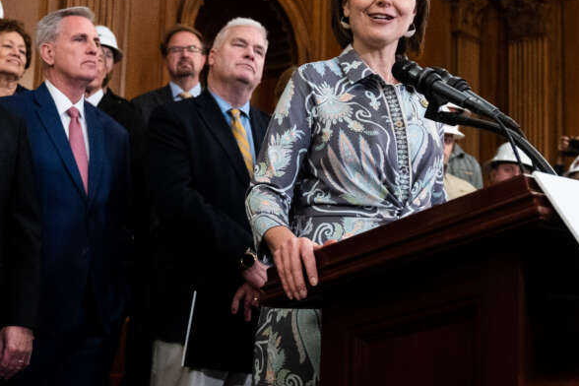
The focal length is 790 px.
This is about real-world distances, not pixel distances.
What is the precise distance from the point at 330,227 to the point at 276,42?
5387mm

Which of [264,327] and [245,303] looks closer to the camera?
[264,327]

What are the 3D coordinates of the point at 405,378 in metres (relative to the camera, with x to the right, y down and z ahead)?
(0.14, 0.22, 0.99)

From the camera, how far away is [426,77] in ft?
3.79

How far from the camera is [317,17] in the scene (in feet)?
21.5

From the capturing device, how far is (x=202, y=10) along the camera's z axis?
21.3ft

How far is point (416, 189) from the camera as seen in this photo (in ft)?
4.54

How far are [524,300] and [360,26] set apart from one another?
715 mm

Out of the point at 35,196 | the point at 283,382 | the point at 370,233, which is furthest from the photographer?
the point at 35,196

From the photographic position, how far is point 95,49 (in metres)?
2.43

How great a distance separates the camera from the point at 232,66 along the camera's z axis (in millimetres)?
2437

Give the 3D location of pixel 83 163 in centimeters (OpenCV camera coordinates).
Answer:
(-63, -9, 234)

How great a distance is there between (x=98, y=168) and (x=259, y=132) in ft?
1.72

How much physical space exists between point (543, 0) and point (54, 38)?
6.63 metres

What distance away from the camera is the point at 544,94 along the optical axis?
8038mm

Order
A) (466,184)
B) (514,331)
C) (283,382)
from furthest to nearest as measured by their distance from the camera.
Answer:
(466,184), (283,382), (514,331)

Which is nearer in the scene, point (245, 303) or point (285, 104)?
point (285, 104)

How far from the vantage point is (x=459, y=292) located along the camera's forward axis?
929 millimetres

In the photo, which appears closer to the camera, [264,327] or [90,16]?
[264,327]

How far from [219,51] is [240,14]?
4128mm

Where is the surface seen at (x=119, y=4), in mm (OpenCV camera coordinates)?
(-1120, -1248, 5101)

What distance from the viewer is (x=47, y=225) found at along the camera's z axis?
2.20 m

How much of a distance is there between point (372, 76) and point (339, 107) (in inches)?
3.5
